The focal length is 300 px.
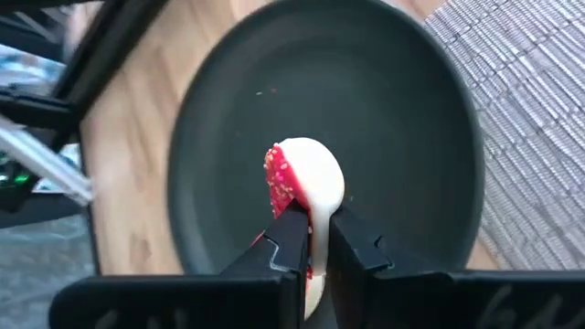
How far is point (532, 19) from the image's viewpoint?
120mm

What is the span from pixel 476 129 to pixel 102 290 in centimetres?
13.3

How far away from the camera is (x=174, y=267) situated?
248mm

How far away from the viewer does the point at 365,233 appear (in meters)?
0.076

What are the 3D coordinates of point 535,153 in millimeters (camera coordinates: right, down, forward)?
(97, -5, 117)

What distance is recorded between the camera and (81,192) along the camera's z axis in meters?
0.344

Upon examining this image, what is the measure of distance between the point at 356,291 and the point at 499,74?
115mm

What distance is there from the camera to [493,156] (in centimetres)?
12.5

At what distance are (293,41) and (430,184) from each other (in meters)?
0.115

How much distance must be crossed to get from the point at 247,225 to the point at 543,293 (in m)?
0.175

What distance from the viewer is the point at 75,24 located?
1.310ft

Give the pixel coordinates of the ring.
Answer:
(312, 212)

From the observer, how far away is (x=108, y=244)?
32.1cm

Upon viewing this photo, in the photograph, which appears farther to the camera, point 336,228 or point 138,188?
point 138,188

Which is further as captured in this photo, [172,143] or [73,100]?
[73,100]

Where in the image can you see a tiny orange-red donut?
[306, 183]

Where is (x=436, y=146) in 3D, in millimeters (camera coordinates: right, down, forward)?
(64, -8, 131)

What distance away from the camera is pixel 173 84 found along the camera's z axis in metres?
0.268

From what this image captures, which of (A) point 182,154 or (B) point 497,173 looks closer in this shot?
(B) point 497,173
